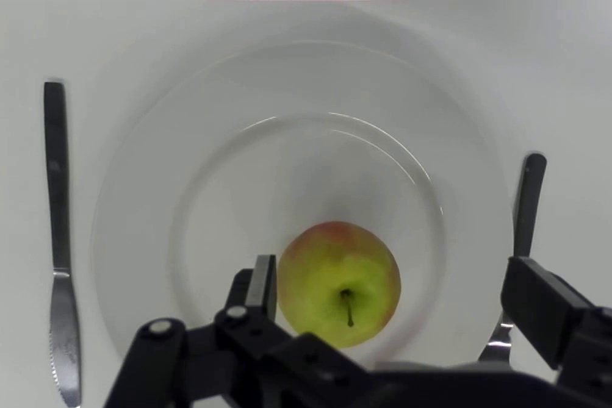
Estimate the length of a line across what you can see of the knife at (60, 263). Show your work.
Physical size: about 20.4 cm
Edge pixels: (52, 81), (68, 407)
Size in the image = sqrt((68 - 52)^2 + (407 - 81)^2) = 326 px
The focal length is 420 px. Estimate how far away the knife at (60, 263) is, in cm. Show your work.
Depth = focal length * physical size / size in the image = 420 * 20.4 / 326 = 26.3 cm
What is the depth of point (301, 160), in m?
0.264
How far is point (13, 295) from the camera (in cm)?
25.7
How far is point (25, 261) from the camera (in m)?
0.255
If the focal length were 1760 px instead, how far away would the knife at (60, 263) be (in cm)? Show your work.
Depth = focal length * physical size / size in the image = 1760 * 20.4 / 326 = 110.1 cm
